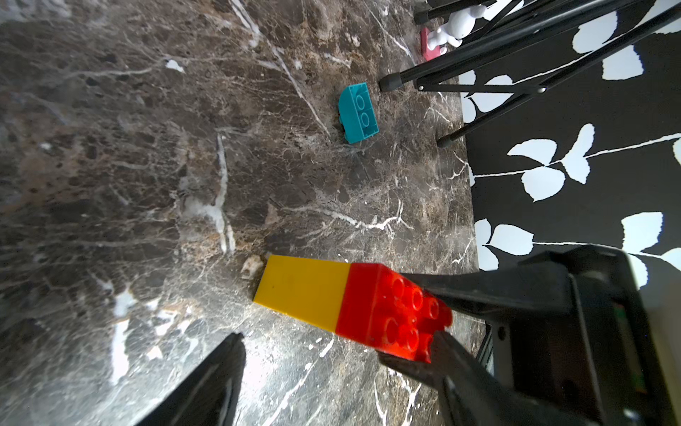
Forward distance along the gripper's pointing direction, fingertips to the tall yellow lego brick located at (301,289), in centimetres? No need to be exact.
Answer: It's 4 centimetres.
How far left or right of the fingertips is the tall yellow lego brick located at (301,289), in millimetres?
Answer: Estimate: 19 millimetres to the left.
